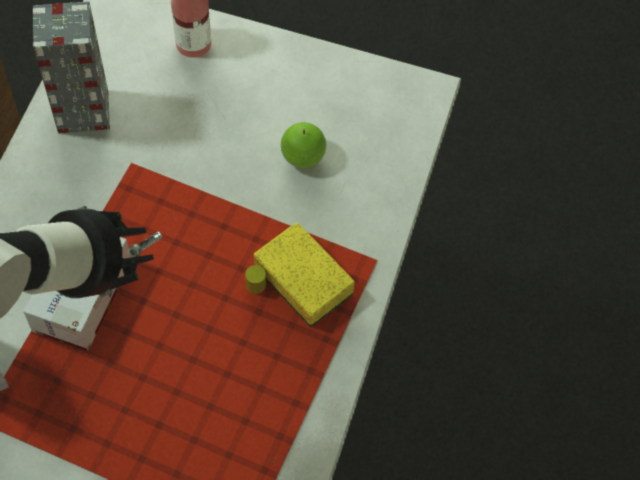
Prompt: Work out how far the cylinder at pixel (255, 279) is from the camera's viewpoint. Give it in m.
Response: 1.53 meters from the camera.

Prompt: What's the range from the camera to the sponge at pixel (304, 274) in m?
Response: 1.53 meters, roughly.

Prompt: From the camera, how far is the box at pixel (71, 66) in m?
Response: 1.53 meters.

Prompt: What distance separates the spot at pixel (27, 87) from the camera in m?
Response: The spot at pixel (27, 87) sits about 2.71 meters away.

